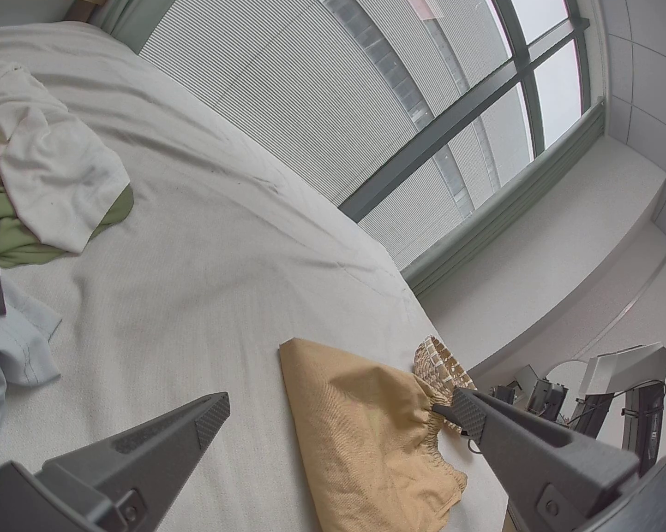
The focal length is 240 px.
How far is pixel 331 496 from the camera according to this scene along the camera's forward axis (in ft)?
0.47

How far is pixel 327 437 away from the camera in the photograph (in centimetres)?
17.9

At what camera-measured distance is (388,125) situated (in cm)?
121.4

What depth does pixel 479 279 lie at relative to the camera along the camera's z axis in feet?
5.92

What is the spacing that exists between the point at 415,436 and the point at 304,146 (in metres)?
1.25

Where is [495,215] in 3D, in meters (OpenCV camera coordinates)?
(1.242, -0.398, 1.610)

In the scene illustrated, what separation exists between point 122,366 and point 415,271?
1829mm

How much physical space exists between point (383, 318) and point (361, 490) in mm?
486

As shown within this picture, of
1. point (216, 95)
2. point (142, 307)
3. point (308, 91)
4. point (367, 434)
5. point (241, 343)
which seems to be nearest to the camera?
point (142, 307)

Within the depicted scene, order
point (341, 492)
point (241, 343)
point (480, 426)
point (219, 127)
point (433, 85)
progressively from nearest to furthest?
point (480, 426) < point (341, 492) < point (241, 343) < point (219, 127) < point (433, 85)

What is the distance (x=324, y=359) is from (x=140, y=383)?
180 mm

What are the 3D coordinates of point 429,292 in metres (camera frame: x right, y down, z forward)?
(0.852, 0.236, 2.020)

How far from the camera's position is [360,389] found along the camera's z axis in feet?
0.84

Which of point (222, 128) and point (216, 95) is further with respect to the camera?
point (216, 95)

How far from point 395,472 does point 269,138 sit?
1265 millimetres

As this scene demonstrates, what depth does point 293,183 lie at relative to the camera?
0.89 meters

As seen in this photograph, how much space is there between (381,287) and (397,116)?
3.308 ft

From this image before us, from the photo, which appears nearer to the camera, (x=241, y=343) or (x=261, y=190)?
(x=241, y=343)

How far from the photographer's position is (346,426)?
196mm

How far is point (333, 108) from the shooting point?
1065mm

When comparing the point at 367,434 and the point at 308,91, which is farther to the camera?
the point at 308,91

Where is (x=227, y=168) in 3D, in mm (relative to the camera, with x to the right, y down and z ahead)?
(-231, -216, 483)

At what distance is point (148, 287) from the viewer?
0.629 ft
